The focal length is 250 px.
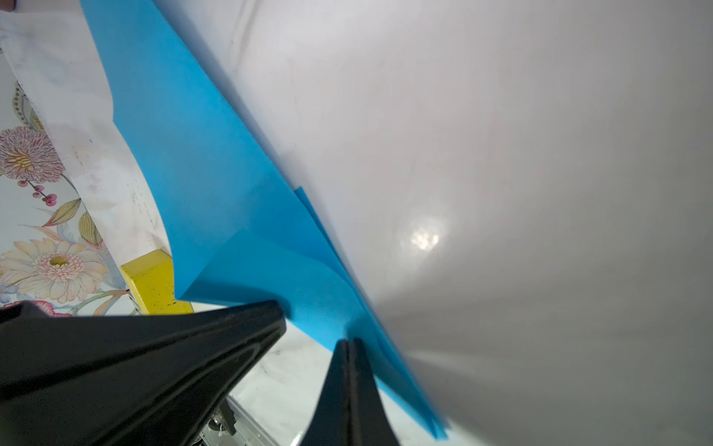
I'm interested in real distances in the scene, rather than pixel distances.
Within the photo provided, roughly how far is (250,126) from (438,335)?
8.4 cm

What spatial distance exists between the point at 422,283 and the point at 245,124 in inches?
2.85

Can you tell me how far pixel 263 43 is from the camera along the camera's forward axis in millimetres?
67

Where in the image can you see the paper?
(215,201)

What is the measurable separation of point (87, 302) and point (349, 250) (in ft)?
2.28

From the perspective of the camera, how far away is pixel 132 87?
116 mm

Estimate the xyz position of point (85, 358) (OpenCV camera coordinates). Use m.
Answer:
(-0.073, 0.039, 0.069)

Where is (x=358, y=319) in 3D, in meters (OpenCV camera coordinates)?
(0.004, 0.035, 0.087)

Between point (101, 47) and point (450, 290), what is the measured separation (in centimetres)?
18.7

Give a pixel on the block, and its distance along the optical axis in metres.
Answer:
[154,281], 0.203 metres

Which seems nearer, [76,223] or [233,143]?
[233,143]

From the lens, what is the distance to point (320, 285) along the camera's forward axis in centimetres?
9.2

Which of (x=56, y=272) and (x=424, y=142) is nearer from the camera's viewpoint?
(x=424, y=142)

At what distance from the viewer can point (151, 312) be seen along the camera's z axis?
0.675ft

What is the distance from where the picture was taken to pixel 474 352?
0.07 meters

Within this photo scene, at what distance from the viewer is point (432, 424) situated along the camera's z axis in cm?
8.6

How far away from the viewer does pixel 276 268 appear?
10.1cm

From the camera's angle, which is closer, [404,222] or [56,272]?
[404,222]

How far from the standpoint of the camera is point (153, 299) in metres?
0.20
